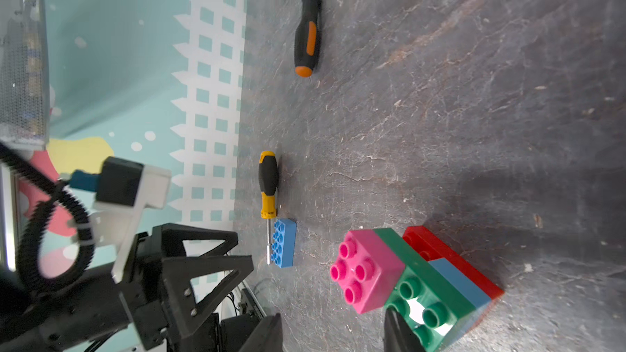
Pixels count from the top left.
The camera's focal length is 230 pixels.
**To place a cup beside the short blue brick seen at (x=286, y=226) on the side away from the green brick seen at (x=453, y=310), should it go left or right of the short blue brick seen at (x=286, y=226) in the image?
Options: right | left**
left

**Turn the image upside down: which of the green brick seen at (x=453, y=310) or the short blue brick seen at (x=286, y=226) would now appear lower?
Options: the short blue brick | the green brick**
the short blue brick

**Suppose the short blue brick seen at (x=286, y=226) and the green brick seen at (x=453, y=310) switched positions. On which side of the short blue brick seen at (x=286, y=226) would the green brick seen at (x=453, y=310) then be, left or right?
Options: right | left**
left

